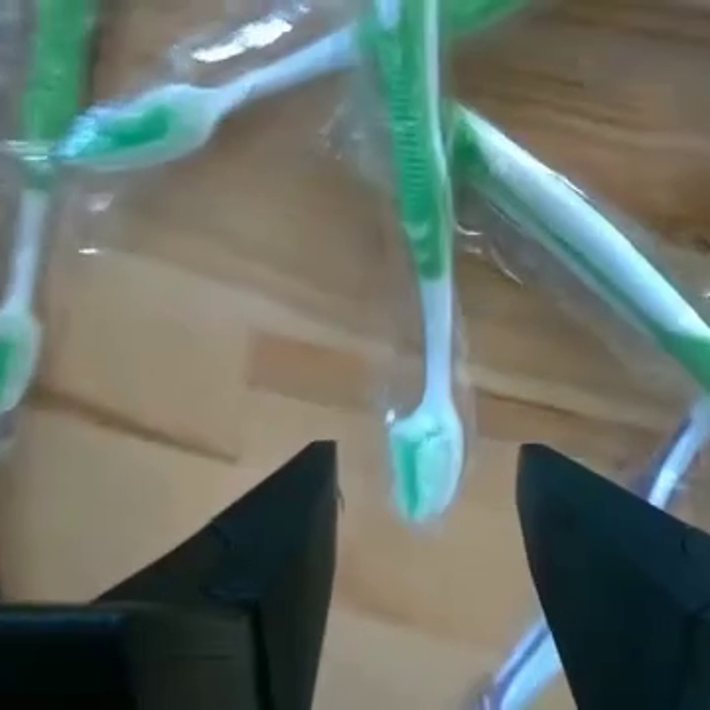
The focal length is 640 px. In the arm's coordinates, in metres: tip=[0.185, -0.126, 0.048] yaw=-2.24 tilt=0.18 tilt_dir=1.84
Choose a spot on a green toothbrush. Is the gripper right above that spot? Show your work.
Green toothbrush: at (428, 237)
Spot straight below the gripper: (431, 346)
Gap right in the image ≈ -0.002 m
Gap up in the image ≈ 0.028 m
Image right, in the arm's axes = (cos(yaw), sin(yaw)) = (cos(-2.24), sin(-2.24)) = (-0.620, -0.784)
Image up, in the arm's axes = (-sin(yaw), cos(yaw)) = (0.784, -0.620)
Move = gap right × image right + gap up × image up = -0.002 × (-0.620, -0.784) + 0.028 × (0.784, -0.620) = (0.023, -0.016) m
Target = tip + move = (0.185, -0.126) + (0.023, -0.016) = (0.208, -0.142) m
Distance to move = √(0.023² + (-0.016)²) = 0.028 m
Lined up (within 0.02 m)? 0.028 ≥ 0.02, so no
